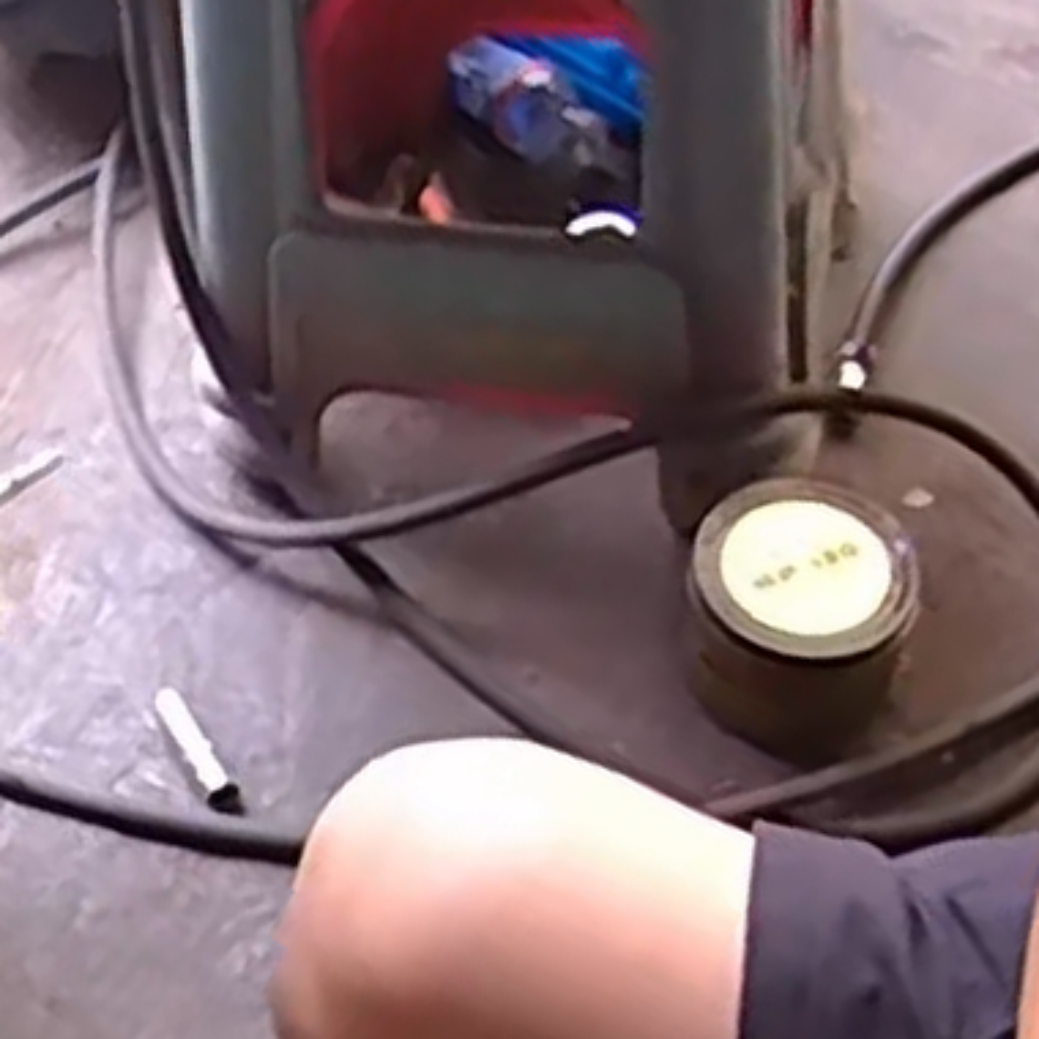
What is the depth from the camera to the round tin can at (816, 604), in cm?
110.1
